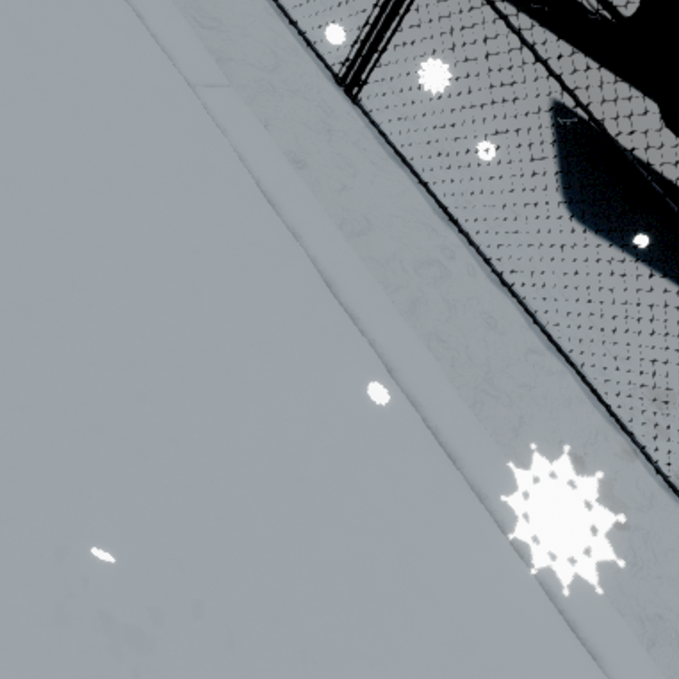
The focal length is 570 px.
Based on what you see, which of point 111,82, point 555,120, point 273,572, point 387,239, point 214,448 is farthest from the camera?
point 555,120

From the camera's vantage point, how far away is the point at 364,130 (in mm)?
4839

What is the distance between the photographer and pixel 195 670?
2.25 meters

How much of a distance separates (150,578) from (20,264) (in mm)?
1506

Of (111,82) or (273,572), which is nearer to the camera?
(273,572)

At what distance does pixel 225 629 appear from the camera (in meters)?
2.36

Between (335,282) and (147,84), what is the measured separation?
174cm

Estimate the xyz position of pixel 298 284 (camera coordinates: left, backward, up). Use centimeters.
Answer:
(22, -343, 33)

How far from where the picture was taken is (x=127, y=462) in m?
2.52

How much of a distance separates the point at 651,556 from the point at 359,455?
2389mm

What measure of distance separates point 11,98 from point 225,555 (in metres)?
2.60

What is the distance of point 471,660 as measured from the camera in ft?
8.92

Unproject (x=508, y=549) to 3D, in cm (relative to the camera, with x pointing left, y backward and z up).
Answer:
(-96, -314, -117)

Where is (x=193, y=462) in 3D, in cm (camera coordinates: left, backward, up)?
(62, -264, -53)

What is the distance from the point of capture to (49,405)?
2.50 meters

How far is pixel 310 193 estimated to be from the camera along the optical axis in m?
3.84

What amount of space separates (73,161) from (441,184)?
2937mm

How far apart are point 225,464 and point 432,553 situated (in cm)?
114

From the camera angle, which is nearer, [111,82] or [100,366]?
[100,366]

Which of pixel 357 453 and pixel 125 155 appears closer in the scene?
pixel 357 453

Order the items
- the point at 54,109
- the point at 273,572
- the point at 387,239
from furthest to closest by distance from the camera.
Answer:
the point at 387,239 > the point at 54,109 > the point at 273,572

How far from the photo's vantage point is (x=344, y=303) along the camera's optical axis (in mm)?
3494

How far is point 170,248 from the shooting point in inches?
125
